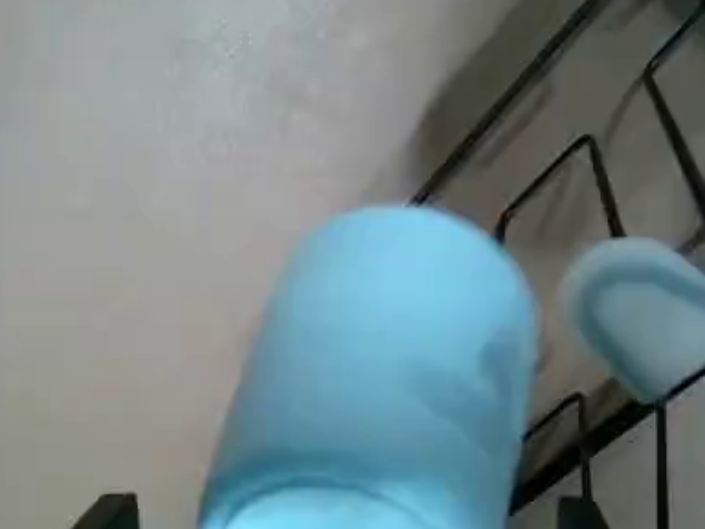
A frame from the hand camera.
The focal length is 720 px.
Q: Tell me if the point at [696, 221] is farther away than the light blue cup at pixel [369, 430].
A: yes
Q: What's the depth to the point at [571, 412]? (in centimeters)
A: 30.3 cm
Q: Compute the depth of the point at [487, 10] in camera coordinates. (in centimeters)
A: 23.4 cm
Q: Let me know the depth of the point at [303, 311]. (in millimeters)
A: 150 mm
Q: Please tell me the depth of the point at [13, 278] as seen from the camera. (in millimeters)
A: 326 mm
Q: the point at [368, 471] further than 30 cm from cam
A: no
